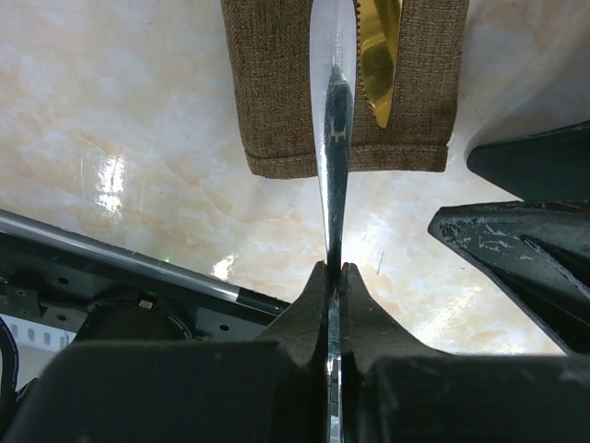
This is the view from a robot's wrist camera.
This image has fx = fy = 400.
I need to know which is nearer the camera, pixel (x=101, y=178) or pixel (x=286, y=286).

The nearer to the camera, of pixel (x=101, y=178) and pixel (x=286, y=286), is pixel (x=101, y=178).

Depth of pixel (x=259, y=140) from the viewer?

The z-distance from the camera to pixel (x=259, y=140) is 16.0 centimetres.

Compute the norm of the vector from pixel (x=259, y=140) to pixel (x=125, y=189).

The Euclidean distance from pixel (x=259, y=140) to pixel (x=125, y=189) measures 9.5 centimetres.

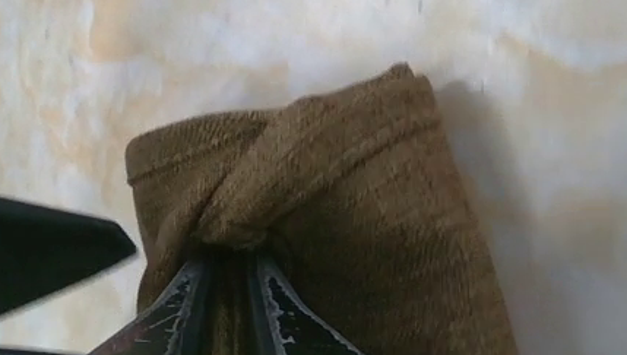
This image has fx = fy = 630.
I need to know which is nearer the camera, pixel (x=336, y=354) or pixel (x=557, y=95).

The nearer to the camera, of pixel (x=336, y=354) and pixel (x=557, y=95), is pixel (x=336, y=354).

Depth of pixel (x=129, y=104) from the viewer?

The z-distance from the camera to pixel (x=129, y=104) is 20.0 centimetres.

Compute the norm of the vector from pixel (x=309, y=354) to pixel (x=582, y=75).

The Euclidean distance from pixel (x=309, y=354) to pixel (x=582, y=75) measures 6.9 centimetres.

